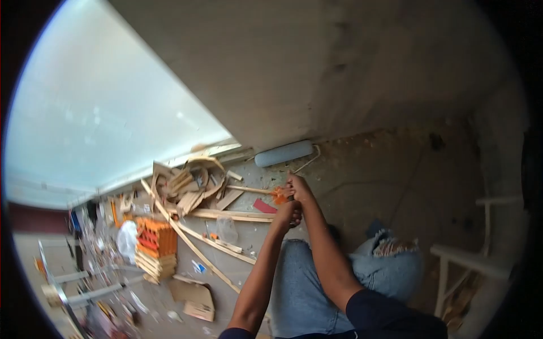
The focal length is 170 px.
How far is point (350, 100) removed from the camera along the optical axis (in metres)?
0.396

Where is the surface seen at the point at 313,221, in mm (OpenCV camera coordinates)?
(113, 136, 440)

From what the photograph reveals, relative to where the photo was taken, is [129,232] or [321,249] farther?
[129,232]

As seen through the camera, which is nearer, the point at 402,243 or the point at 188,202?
the point at 402,243

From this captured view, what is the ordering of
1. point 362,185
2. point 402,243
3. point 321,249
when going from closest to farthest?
point 402,243
point 321,249
point 362,185

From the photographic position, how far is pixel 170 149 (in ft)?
2.163

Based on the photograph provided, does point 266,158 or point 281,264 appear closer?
point 281,264

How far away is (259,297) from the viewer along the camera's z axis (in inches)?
12.70

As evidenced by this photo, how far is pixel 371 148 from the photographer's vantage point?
2.262ft

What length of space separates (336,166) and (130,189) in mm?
1141

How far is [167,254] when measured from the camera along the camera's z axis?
0.663 meters

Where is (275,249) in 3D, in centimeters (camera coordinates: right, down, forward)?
(1.1, 19.9, 40.3)

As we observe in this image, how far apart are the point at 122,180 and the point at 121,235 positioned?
0.363 meters

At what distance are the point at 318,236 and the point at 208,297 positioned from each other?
632 millimetres

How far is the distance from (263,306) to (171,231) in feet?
1.946

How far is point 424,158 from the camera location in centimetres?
61.3

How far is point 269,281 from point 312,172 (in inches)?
19.44

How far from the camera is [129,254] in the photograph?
705 mm

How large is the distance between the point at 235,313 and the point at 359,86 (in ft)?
1.946

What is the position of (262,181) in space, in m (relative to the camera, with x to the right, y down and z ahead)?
(-0.034, 0.045, 0.742)

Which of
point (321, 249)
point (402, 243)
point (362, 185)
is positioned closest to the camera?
point (402, 243)

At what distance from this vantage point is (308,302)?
0.352 meters

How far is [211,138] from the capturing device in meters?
0.659
